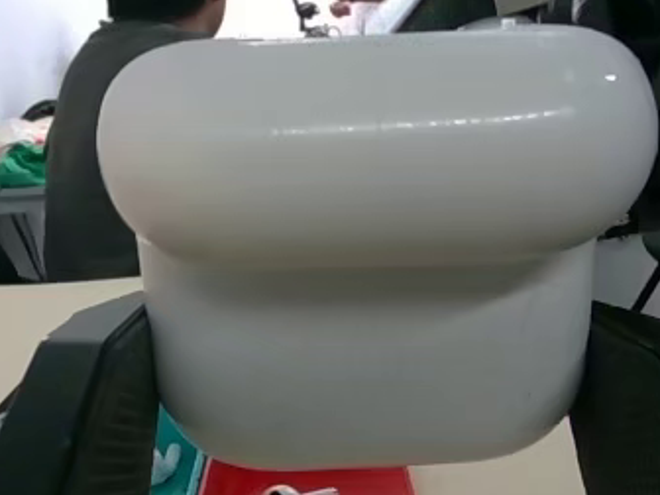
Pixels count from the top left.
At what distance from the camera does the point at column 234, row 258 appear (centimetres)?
roughly 8.0 cm
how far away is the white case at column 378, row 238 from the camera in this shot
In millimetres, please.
roughly 77 mm
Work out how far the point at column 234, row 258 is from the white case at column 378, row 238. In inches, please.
roughly 0.6 in
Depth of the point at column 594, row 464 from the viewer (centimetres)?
roughly 8.9 cm
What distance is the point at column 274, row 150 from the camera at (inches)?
roughly 2.9 in
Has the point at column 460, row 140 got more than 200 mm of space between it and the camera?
no
